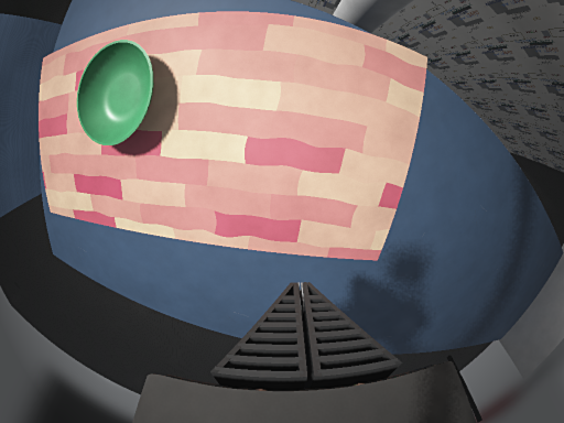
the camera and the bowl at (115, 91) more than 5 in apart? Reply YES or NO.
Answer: YES
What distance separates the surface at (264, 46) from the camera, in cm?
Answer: Depth: 18.6 cm.
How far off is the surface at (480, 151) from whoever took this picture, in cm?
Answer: Its depth is about 22.9 cm.
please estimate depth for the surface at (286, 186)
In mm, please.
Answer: 250 mm from the camera.
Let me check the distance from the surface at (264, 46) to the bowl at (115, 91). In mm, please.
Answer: It comes to 190 mm.
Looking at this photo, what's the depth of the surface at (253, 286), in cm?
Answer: Depth: 31.2 cm.
